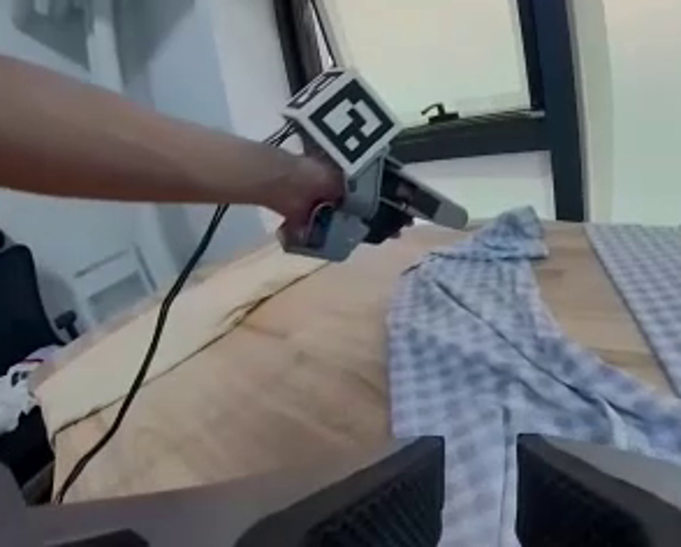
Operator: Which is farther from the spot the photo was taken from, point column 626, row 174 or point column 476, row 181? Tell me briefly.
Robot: It would be point column 476, row 181.
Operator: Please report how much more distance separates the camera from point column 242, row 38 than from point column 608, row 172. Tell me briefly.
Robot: by 418 millimetres
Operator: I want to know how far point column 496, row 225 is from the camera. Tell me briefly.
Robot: I'd estimate 512 millimetres.
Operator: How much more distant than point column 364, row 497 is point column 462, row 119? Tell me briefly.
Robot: Approximately 866 millimetres.
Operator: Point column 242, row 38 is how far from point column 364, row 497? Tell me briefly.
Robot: roughly 1376 millimetres
